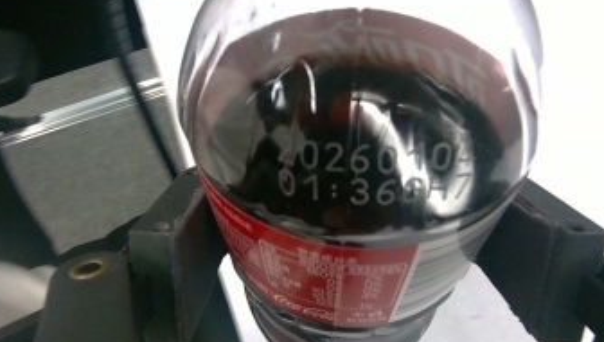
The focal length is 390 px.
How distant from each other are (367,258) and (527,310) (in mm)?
45

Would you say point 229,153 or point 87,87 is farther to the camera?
point 87,87

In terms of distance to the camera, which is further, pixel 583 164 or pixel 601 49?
pixel 601 49

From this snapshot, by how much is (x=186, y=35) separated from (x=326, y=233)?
0.33 metres

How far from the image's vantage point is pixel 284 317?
82 millimetres

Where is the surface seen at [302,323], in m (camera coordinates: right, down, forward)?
(0.000, 0.031, 0.081)

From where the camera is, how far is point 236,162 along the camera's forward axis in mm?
65

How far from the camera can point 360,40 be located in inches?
2.34

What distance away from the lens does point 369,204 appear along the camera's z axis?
61 millimetres

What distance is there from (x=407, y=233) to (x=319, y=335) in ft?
0.11

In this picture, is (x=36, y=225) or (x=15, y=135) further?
(x=15, y=135)

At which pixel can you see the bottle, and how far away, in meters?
(353, 153), 0.060 meters

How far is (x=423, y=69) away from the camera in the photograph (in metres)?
0.06

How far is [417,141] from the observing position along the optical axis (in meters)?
0.06

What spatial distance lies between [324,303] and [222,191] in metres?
0.03

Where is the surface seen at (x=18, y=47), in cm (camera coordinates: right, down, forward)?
(-21.0, -9.1, 29.0)

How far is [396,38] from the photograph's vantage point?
0.06m

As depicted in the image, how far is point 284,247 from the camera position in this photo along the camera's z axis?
0.07m
